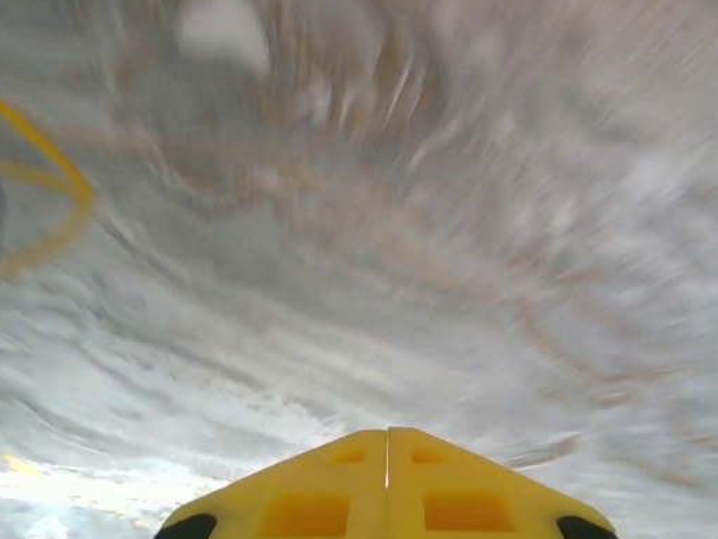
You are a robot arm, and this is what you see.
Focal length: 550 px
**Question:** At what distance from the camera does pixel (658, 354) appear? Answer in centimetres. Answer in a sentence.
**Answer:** Pixel (658, 354) is at a depth of 17 cm.

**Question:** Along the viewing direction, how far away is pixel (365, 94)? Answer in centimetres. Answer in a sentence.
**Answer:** The estimated depth of pixel (365, 94) from the camera is 14 cm.

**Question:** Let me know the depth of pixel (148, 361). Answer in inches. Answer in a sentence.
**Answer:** Looking through the camera, pixel (148, 361) is about 5 in away.

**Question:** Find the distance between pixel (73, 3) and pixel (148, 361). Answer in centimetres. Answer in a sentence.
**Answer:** From pixel (73, 3) to pixel (148, 361) it is 8 cm.

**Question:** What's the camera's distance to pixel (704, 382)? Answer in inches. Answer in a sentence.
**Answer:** Pixel (704, 382) lies at roughly 7 in from the camera.

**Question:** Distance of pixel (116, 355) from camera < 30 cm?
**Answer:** yes

